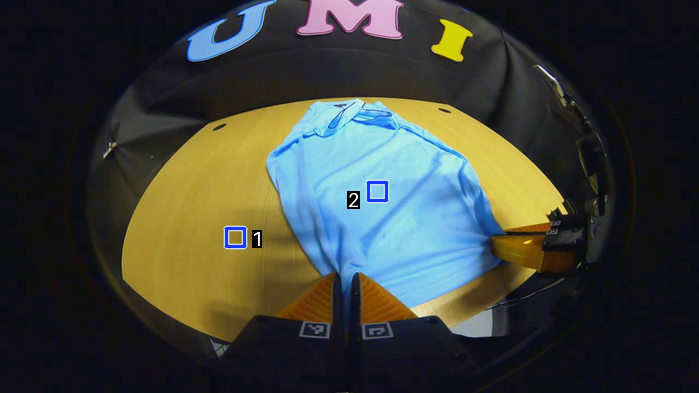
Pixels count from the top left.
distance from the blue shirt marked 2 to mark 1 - 18 cm
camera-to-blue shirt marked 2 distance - 21 cm
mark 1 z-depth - 16 cm
